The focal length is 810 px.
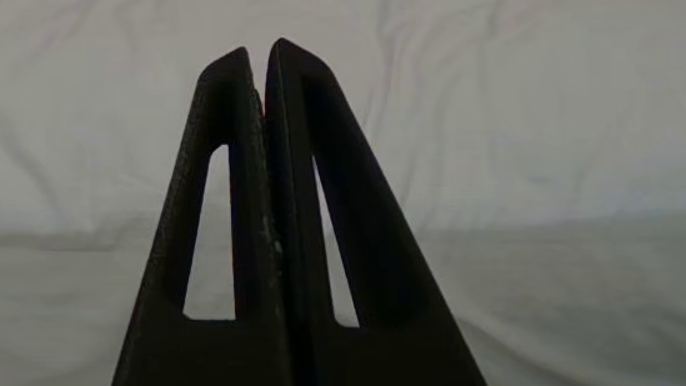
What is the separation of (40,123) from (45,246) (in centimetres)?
7.4

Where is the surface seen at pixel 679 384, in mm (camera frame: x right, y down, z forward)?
(203, 116, 561)

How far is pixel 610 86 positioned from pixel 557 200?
92mm

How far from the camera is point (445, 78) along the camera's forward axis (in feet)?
1.696

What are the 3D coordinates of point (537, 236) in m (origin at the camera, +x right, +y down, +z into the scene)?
(0.106, 0.023, 0.486)

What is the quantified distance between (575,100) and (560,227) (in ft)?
0.276

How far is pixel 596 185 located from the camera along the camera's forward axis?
1.611 ft

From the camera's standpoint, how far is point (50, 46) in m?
0.490

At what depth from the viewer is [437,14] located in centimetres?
55.3

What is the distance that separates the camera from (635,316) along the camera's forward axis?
0.522 meters

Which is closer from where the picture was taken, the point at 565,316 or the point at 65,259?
the point at 65,259

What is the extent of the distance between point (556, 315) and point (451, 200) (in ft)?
0.329

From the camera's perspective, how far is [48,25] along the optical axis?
0.502 meters

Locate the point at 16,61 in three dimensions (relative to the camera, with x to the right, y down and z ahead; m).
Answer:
(-0.207, -0.083, 0.479)

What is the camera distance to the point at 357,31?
1.749 ft

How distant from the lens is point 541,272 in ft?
1.635

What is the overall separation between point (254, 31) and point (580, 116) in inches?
8.06

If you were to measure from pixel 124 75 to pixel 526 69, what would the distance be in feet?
0.826

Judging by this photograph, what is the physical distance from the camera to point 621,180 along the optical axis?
494 millimetres
